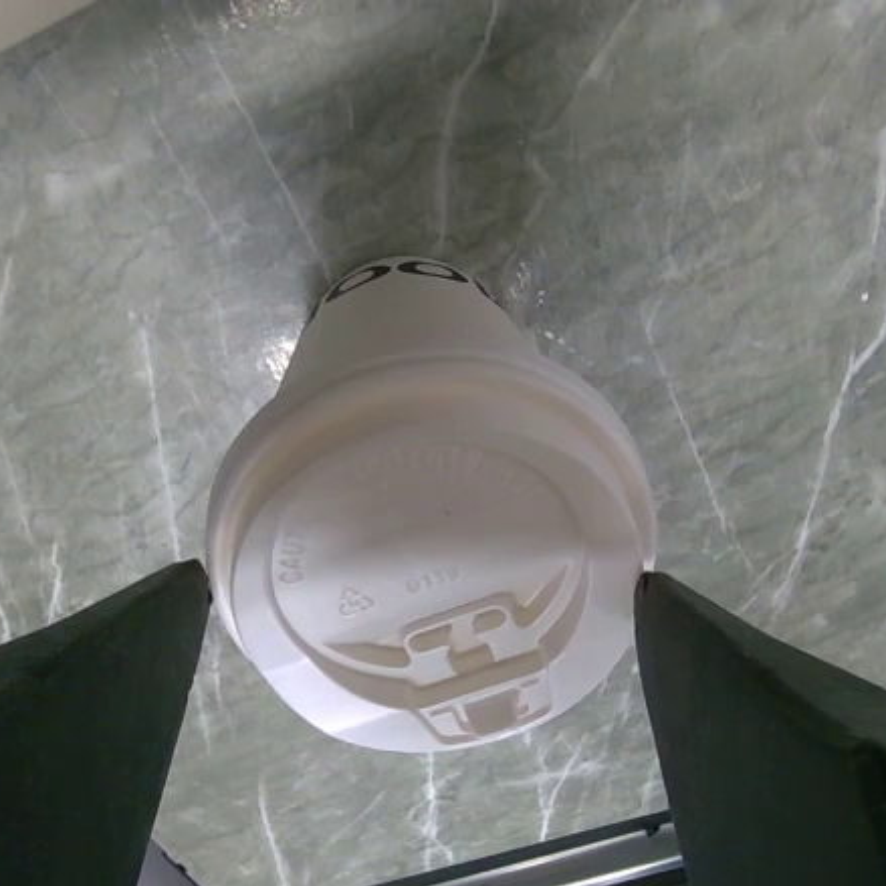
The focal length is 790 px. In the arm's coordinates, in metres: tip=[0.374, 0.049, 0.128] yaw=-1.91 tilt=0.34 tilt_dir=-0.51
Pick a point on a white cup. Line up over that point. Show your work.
White cup: pixel (432, 539)
Where the gripper would land: (418, 583)
Gap right in the picture ≈ 0.003 m
Gap up in the picture ≈ 0.014 m
Picture right, in the arm's axes = (cos(yaw), sin(yaw)) = (cos(-1.91), sin(-1.91)) = (-0.333, -0.943)
Picture up, in the arm's axes = (-sin(yaw), cos(yaw)) = (0.943, -0.333)
Move = gap right × picture right + gap up × picture up = 0.003 × (-0.333, -0.943) + 0.014 × (0.943, -0.333) = (0.012, -0.007) m
New position = tip + move = (0.374, 0.049) + (0.012, -0.007) = (0.386, 0.042) m
Distance to move = √(0.012² + (-0.007)²) = 0.014 m
Lined up already (within 0.02 m)? 0.014 < 0.02, so yes
